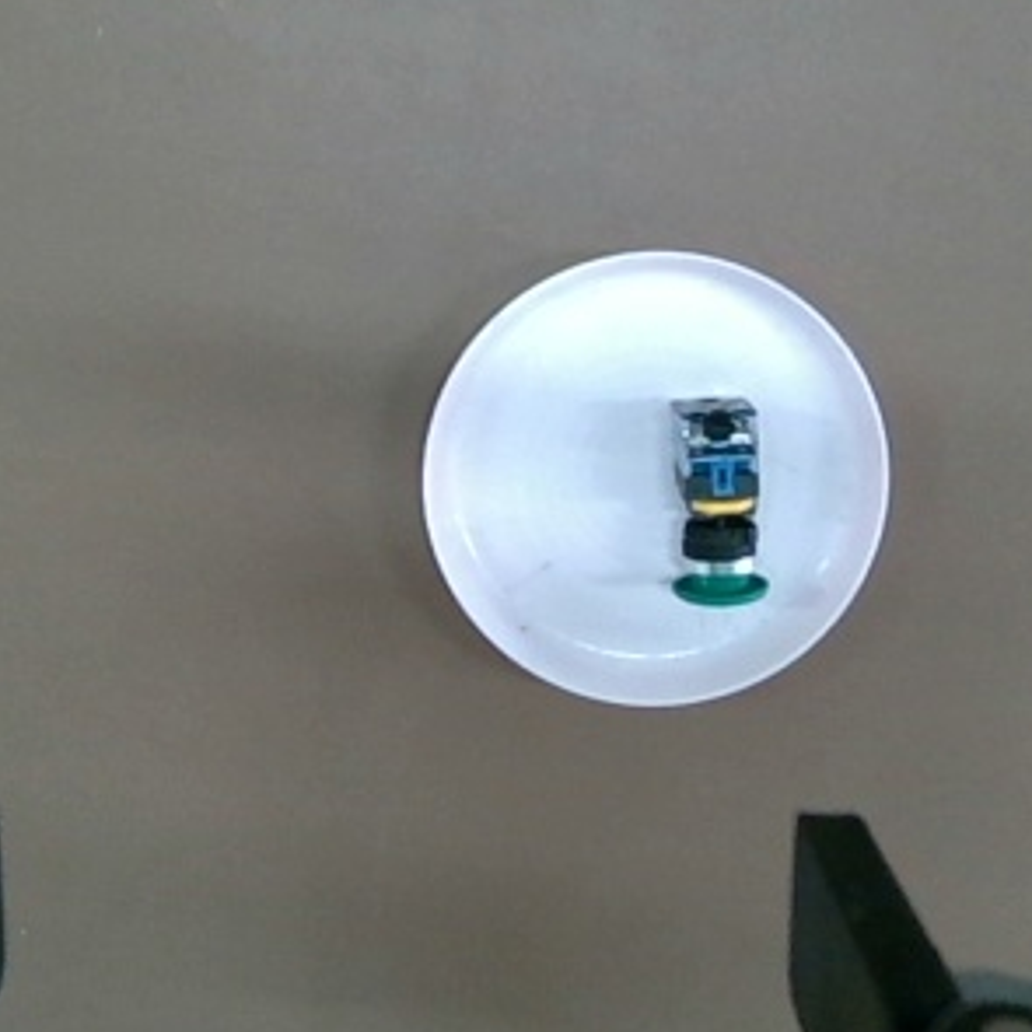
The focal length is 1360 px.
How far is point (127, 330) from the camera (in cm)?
55.2
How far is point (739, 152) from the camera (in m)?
0.540
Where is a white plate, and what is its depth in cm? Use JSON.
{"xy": [547, 477], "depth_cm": 55.2}
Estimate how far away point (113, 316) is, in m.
0.552
